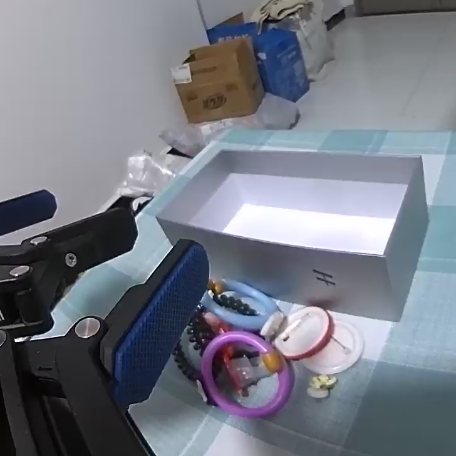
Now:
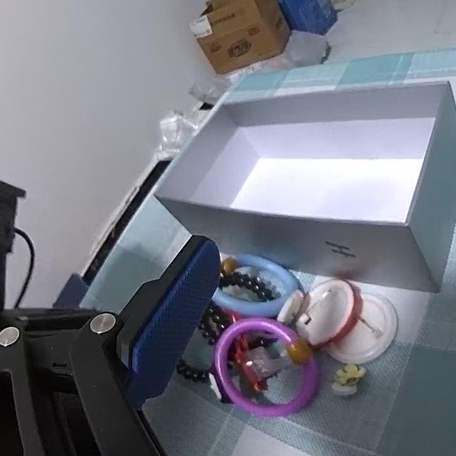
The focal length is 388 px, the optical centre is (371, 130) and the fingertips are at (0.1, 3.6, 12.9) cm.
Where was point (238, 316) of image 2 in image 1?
[225, 325]
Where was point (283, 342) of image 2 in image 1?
[263, 355]
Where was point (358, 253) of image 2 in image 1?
[338, 282]
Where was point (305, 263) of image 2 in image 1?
[285, 292]
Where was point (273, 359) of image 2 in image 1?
[254, 368]
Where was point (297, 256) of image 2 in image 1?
[279, 286]
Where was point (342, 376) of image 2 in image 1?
[316, 382]
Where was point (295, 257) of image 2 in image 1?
[278, 286]
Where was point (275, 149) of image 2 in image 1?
[260, 196]
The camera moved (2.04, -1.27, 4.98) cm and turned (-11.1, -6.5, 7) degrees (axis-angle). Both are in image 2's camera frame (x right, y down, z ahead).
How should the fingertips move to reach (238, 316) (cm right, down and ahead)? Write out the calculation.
Same point in image 1: (225, 325)
Lens distortion: too large to triangulate
Depth by eye ≈ 17.8 cm
Right of the camera ≈ -7.0 cm
Down from the camera ≈ 9.7 cm
Offset = (right, down, depth) - fingertips = (-7.0, 9.7, 17.8) - (0.1, 3.6, 12.9) = (-7.1, 6.1, 4.9) cm
If I closed now, would that point be between the fingertips? no
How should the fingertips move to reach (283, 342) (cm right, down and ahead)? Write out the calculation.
Same point in image 1: (263, 355)
Lens distortion: too large to triangulate
Depth by eye ≈ 16.5 cm
Right of the camera ≈ -4.3 cm
Down from the camera ≈ 10.3 cm
Offset = (right, down, depth) - fingertips = (-4.3, 10.3, 16.5) - (0.1, 3.6, 12.9) = (-4.4, 6.7, 3.6) cm
If I closed now, would that point be between the fingertips? no
